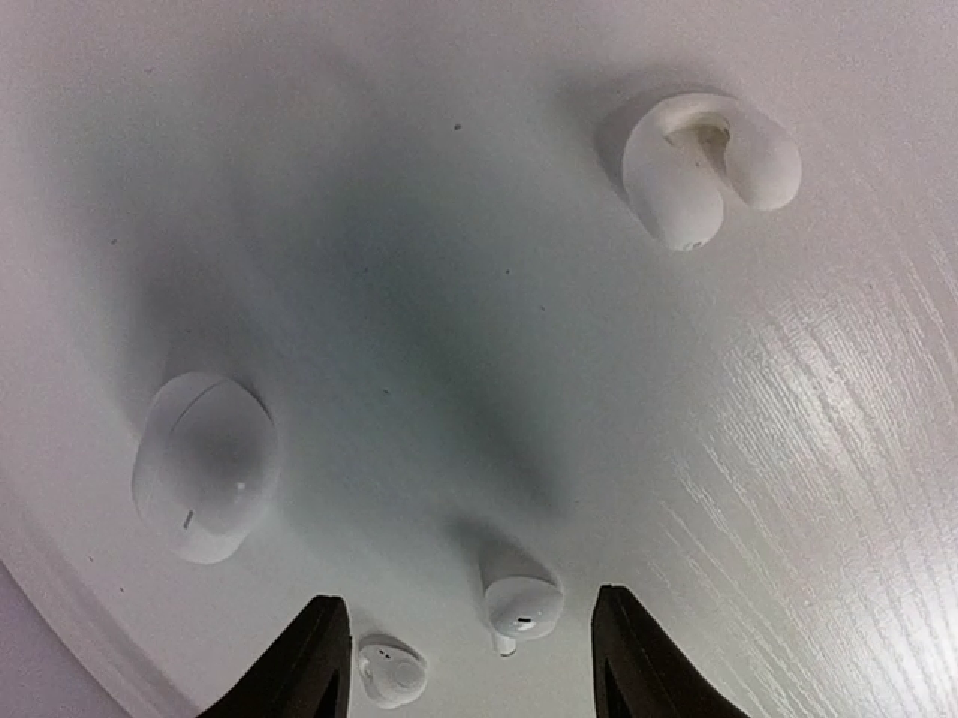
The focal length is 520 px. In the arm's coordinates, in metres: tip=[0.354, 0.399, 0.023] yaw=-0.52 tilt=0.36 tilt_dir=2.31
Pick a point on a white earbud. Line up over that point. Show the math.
White earbud: at (523, 603)
Going straight down, the gripper lands at: (498, 553)
Gap right in the picture ≈ 0.007 m
Gap up in the picture ≈ -0.013 m
Picture right, in the arm's axes = (cos(yaw), sin(yaw)) = (cos(-0.52), sin(-0.52)) = (0.868, -0.497)
Picture up, in the arm's axes = (-sin(yaw), cos(yaw)) = (0.497, 0.868)
Move = gap right × picture right + gap up × picture up = 0.007 × (0.868, -0.497) + (-0.013) × (0.497, 0.868) = (0.000, -0.015) m
Target = tip + move = (0.354, 0.399) + (0.000, -0.015) = (0.354, 0.384) m
Distance to move = √(0.000² + (-0.015)²) = 0.015 m
Already lined up (within 0.02 m)? 0.015 < 0.02, so yes
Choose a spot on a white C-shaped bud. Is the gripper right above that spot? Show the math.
White C-shaped bud: at (707, 168)
Going straight down, the gripper lands at: (498, 553)
Gap right in the picture ≈ 0.034 m
Gap up in the picture ≈ 0.084 m
Picture right, in the arm's axes = (cos(yaw), sin(yaw)) = (cos(-0.52), sin(-0.52)) = (0.868, -0.497)
Picture up, in the arm's axes = (-sin(yaw), cos(yaw)) = (0.497, 0.868)
Move = gap right × picture right + gap up × picture up = 0.034 × (0.868, -0.497) + 0.084 × (0.497, 0.868) = (0.071, 0.056) m
Target = tip + move = (0.354, 0.399) + (0.071, 0.056) = (0.425, 0.455) m
Distance to move = √(0.071² + 0.056²) = 0.090 m
Lined up (within 0.02 m)? 0.090 ≥ 0.02, so no
